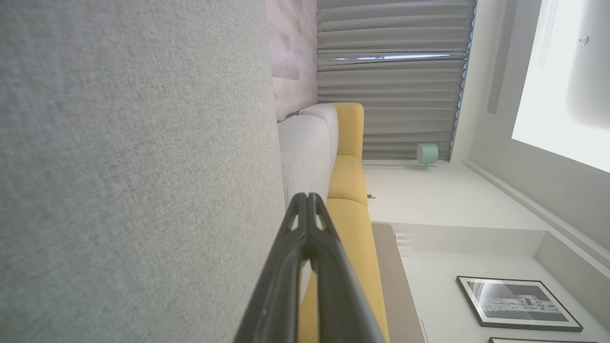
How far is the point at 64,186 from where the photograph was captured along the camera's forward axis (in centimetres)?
8.9

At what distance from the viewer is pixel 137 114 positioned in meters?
0.119

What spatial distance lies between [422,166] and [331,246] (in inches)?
146.38

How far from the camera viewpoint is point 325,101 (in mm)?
3566

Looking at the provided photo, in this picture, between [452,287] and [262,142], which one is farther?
[452,287]

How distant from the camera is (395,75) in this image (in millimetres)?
3286

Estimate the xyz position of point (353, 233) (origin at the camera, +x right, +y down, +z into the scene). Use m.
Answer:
(0.288, 0.305, 1.366)

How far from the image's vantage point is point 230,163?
209 millimetres

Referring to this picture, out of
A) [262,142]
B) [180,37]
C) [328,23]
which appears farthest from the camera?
[328,23]

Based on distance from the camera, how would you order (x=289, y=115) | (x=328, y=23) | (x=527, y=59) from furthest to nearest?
(x=328, y=23), (x=527, y=59), (x=289, y=115)

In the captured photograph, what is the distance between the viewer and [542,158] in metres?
2.174

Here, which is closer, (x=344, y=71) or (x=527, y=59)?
(x=527, y=59)

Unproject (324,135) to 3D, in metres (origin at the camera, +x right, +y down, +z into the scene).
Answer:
(0.110, -0.261, 1.323)

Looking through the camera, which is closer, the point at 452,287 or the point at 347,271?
the point at 347,271

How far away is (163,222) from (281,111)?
162.7cm

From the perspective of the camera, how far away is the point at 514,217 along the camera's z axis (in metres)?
1.991

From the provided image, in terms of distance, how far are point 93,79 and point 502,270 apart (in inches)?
97.59

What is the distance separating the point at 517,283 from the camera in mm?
1615

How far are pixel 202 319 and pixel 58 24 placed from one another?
19.2cm

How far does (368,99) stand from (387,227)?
222.4 centimetres

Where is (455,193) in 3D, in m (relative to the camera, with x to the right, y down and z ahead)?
(1.642, 0.129, 2.505)

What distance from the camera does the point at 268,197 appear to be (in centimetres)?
30.8

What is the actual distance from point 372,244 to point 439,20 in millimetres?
3271
